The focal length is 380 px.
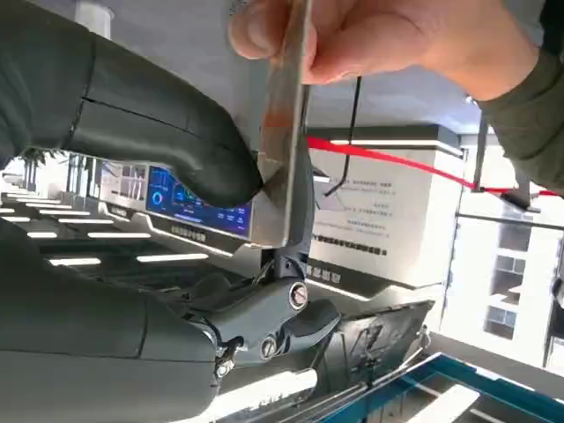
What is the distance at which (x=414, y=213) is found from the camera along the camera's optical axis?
17.290ft

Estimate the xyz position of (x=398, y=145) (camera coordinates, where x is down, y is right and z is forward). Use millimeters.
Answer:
(-920, 1624, 5455)

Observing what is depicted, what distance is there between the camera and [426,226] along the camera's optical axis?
519.8cm

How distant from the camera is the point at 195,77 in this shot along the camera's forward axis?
3878 mm

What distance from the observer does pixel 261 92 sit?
1212 millimetres

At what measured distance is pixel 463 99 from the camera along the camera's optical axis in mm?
3982

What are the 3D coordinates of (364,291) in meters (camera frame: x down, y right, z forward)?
(1.166, 1.190, 5.640)

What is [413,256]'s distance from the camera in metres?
5.255

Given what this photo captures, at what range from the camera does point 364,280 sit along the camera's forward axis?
18.538 ft

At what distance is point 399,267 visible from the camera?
5365 mm

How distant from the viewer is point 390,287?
17.741 feet
